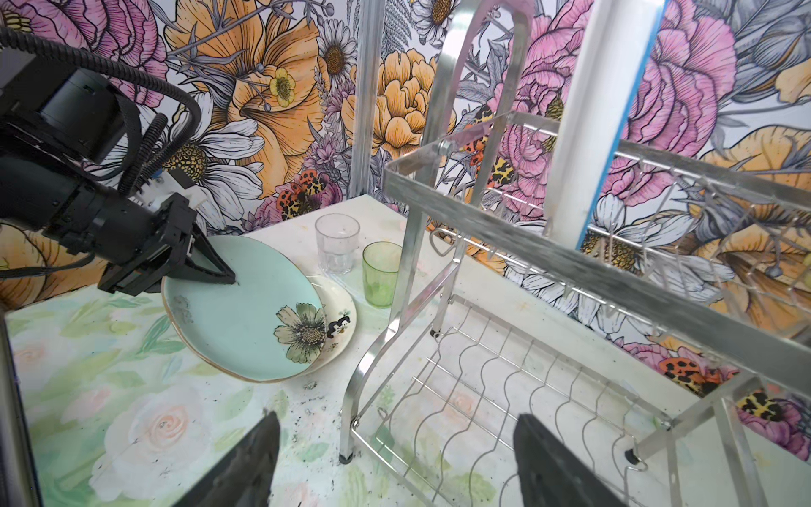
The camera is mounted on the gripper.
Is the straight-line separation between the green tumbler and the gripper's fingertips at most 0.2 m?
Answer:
No.
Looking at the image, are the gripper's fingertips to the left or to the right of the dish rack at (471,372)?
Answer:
left
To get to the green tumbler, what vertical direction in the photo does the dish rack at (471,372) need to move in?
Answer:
up
